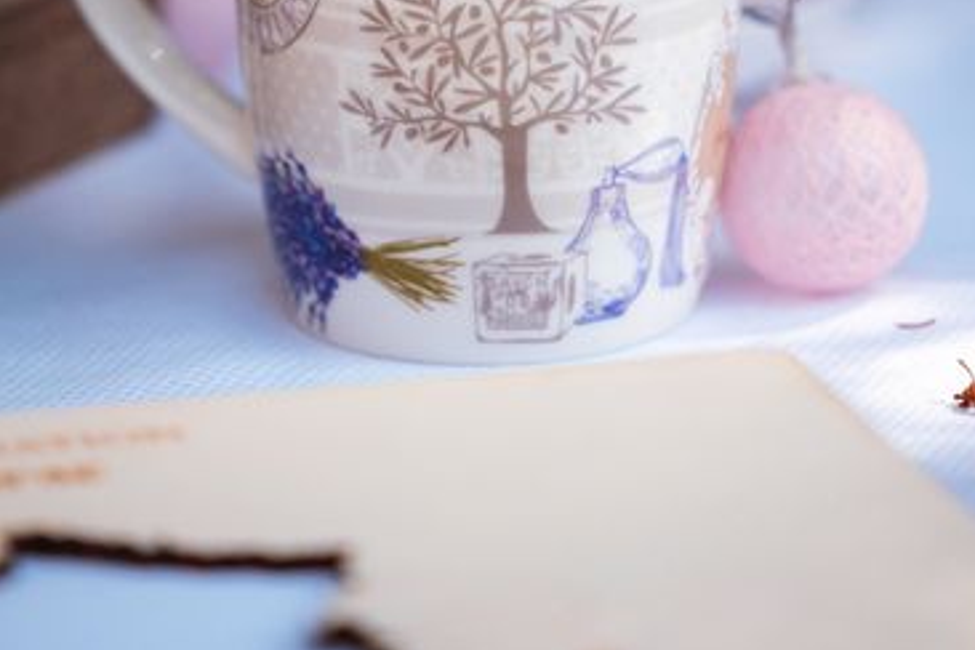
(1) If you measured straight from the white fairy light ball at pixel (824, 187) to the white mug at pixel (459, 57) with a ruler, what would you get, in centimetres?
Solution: around 6.8 cm
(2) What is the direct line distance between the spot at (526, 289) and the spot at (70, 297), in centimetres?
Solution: around 8.6 cm
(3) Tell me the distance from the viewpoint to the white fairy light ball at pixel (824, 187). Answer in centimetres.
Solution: around 56.1 cm
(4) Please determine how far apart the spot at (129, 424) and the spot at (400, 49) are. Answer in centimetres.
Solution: around 7.0 cm
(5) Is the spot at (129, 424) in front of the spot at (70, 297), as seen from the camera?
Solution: yep
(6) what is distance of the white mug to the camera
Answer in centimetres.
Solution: around 53.2 cm
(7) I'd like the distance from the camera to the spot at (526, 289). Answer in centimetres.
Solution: around 54.5 cm
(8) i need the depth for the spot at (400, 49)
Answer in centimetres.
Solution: around 53.3 cm
